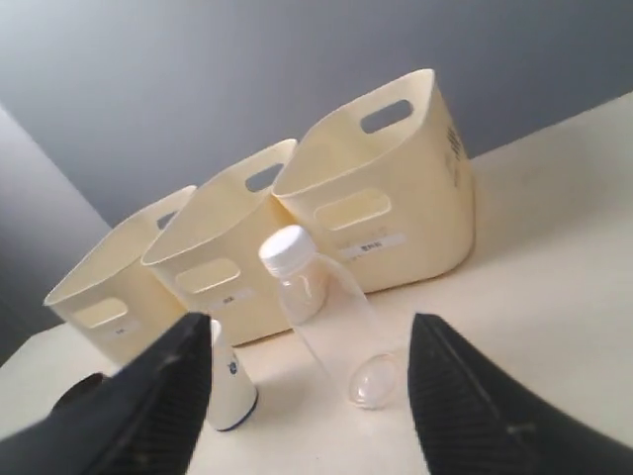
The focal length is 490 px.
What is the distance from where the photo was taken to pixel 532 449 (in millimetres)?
65

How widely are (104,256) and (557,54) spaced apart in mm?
812

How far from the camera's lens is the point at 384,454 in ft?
1.156

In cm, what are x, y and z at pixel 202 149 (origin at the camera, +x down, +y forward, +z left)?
(-15.0, 109.5, 25.2)

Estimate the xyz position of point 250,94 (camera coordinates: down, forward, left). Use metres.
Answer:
(-0.249, 0.995, 0.130)

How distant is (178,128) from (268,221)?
2.169 feet

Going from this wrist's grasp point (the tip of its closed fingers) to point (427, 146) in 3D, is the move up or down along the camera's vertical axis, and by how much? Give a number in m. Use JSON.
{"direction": "up", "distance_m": 0.095}

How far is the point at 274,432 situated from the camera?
1.406ft

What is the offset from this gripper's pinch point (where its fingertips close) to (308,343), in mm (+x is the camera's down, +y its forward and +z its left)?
(65, 252, 5)

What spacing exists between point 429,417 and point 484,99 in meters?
0.889

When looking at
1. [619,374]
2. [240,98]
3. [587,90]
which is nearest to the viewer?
[619,374]

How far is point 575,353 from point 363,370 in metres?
0.153

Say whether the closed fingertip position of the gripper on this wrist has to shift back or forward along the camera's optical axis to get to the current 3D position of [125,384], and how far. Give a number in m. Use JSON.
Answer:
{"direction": "back", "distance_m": 0.037}

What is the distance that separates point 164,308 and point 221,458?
216 millimetres

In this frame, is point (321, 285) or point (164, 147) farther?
point (164, 147)

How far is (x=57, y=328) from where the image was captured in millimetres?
1030

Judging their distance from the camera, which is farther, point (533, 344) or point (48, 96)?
point (48, 96)

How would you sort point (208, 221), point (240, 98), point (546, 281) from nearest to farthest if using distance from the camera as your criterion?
point (546, 281) → point (208, 221) → point (240, 98)

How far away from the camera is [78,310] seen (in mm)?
600

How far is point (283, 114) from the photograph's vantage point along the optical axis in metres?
1.004

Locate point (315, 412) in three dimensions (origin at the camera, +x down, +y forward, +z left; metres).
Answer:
(0.169, 0.423, 0.000)

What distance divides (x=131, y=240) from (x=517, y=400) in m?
0.790

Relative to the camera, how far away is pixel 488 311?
1.364 ft

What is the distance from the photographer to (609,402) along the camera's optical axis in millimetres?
300

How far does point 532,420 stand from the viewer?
7.4cm

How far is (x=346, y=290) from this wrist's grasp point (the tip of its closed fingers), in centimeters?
24.9
